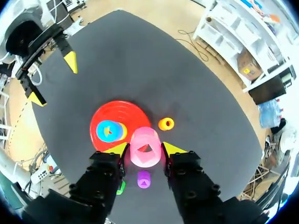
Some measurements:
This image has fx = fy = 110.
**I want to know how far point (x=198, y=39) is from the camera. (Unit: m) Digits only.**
1.140

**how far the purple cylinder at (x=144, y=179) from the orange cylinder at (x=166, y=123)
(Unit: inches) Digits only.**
6.0

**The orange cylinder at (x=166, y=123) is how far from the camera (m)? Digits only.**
0.265

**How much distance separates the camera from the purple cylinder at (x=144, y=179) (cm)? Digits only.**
23.0

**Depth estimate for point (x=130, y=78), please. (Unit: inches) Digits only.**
12.7

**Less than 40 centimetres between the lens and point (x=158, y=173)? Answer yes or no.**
yes

